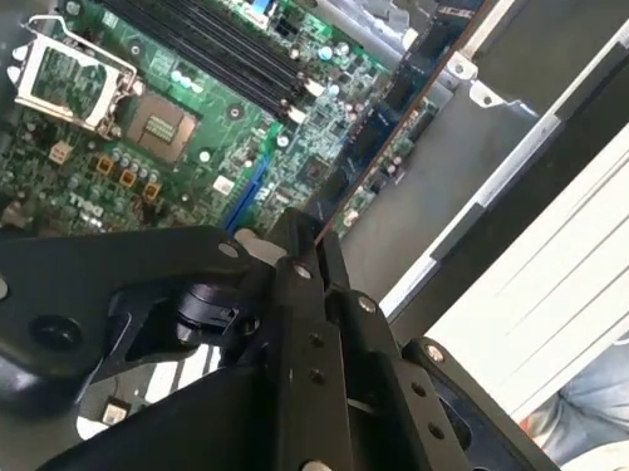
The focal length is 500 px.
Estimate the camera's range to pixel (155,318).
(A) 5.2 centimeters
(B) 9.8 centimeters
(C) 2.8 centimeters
B
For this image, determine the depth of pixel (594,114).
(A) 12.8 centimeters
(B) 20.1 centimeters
B
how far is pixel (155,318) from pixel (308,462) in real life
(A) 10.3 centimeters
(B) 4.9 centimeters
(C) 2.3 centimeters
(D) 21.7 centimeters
B
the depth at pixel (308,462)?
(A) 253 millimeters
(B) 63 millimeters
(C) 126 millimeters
B
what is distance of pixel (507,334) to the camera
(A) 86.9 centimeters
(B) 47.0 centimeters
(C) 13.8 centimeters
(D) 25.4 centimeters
B
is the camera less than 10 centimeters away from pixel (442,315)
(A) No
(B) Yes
A
